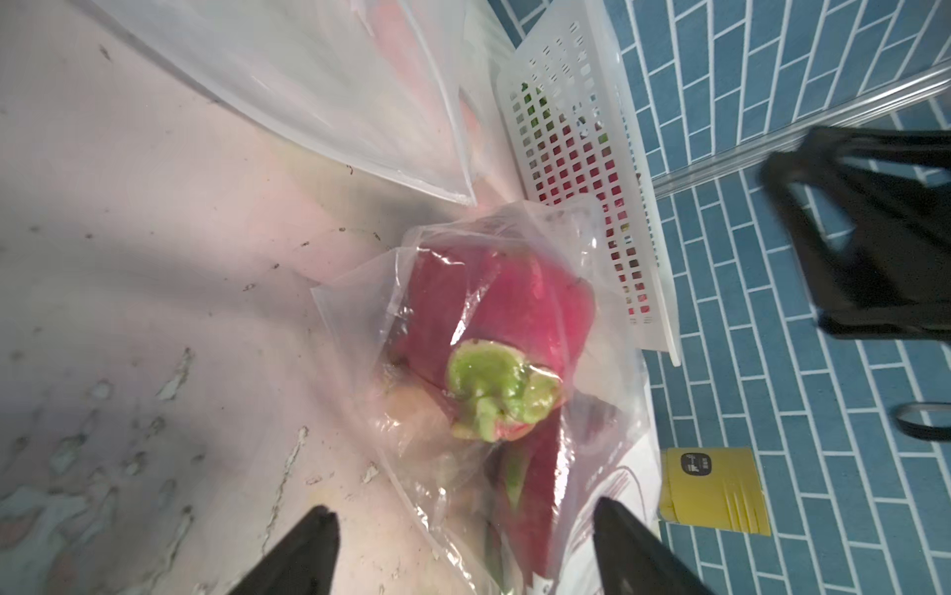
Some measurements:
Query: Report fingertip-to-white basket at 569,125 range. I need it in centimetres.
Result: Around 31.1 centimetres to the white basket at 569,125.
